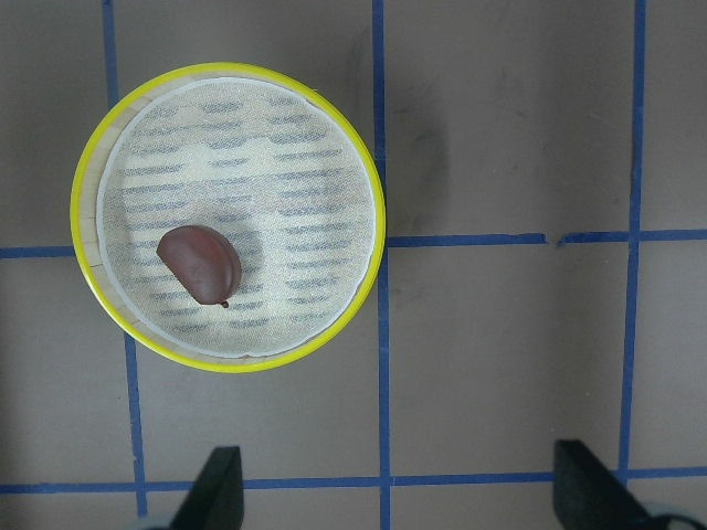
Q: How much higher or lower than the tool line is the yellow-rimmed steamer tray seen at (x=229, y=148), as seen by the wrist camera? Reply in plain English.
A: Looks like 12.6 centimetres up.
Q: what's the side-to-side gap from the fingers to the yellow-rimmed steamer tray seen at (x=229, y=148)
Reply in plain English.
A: Maybe 11.0 centimetres to the left.
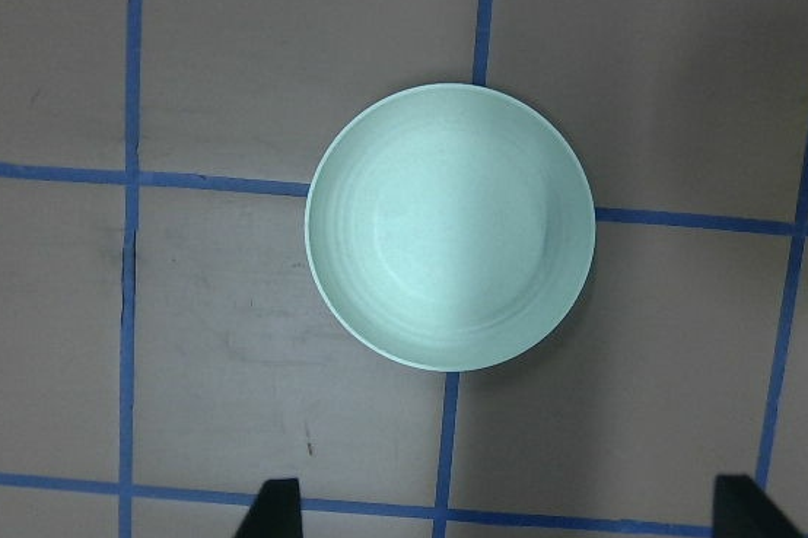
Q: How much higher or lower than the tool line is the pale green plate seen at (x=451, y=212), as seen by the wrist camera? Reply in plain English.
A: Looks like 5.0 centimetres up.
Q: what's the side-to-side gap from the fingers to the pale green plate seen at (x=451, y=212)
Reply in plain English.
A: Maybe 1.2 centimetres to the left.
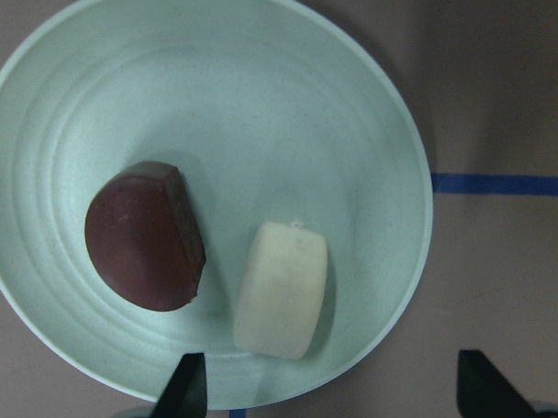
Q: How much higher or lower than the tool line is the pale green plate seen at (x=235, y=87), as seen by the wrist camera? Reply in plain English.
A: Looks like 10.8 centimetres up.
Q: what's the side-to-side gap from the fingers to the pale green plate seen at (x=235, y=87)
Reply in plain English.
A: Maybe 3.9 centimetres to the left.
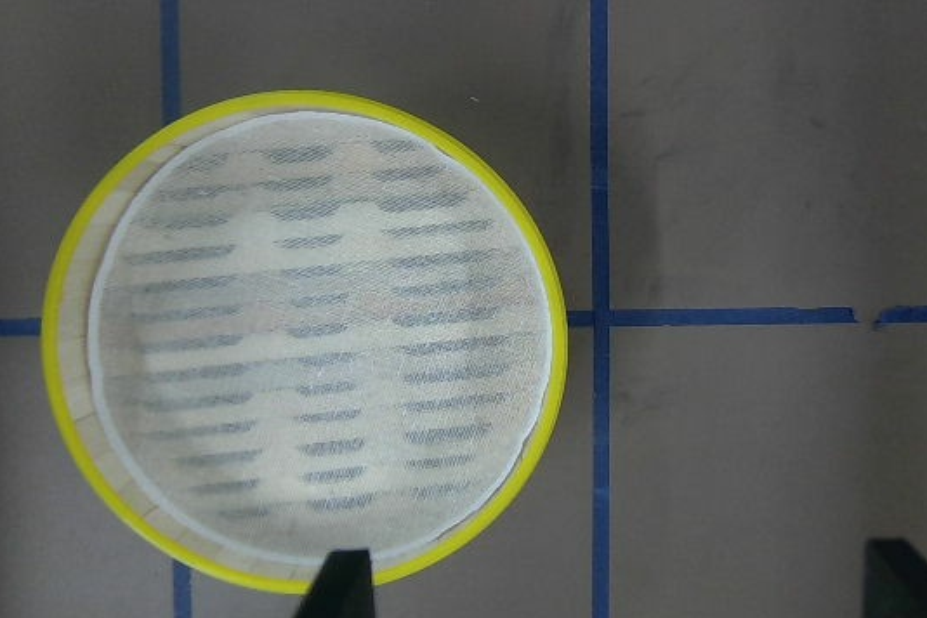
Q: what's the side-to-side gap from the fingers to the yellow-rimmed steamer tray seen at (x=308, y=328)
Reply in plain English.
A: Maybe 13.9 centimetres to the left.
